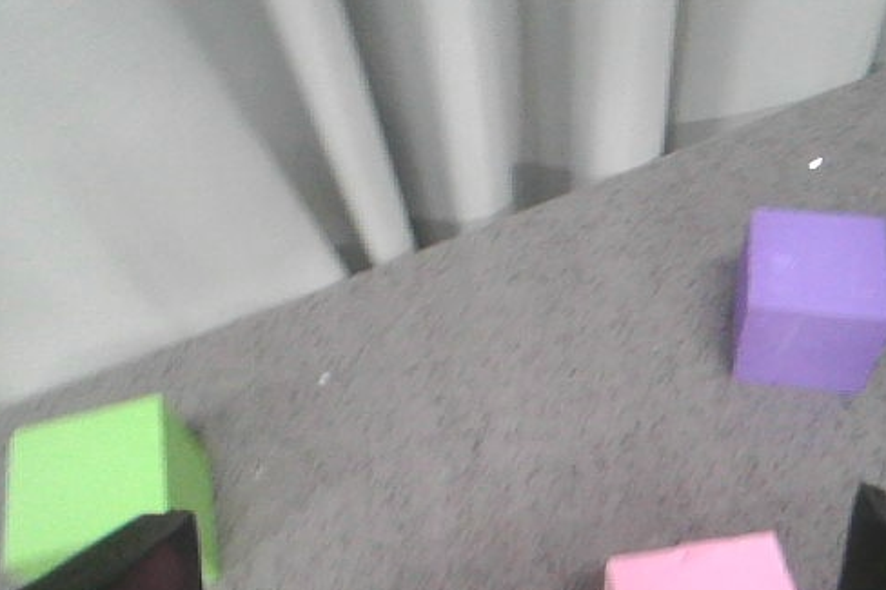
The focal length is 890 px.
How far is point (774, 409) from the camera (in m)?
0.418
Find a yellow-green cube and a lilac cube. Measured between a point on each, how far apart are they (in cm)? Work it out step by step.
Yellow-green cube: pixel (91, 471), depth ~ 34.7 cm
Lilac cube: pixel (814, 304), depth ~ 37.8 cm
Offset across the image ~ 29.8 cm
Depth offset = 37.8 - 34.7 = 3.1 cm
Total distance = sqrt(offset across the image**2 + depth offset**2) = sqrt(29.8**2 + 3.1**2) = 30.0 cm
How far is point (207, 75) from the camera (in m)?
0.367
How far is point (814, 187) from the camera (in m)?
0.499
